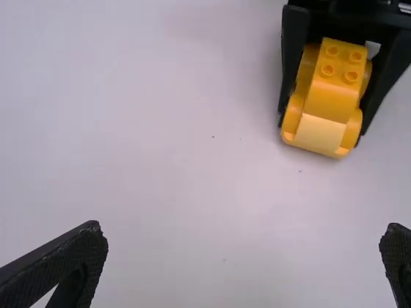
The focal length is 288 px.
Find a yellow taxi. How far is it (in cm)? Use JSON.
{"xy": [334, 91], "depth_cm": 19.2}
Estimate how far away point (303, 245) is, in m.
0.209
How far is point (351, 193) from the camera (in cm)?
22.4
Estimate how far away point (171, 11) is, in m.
0.292
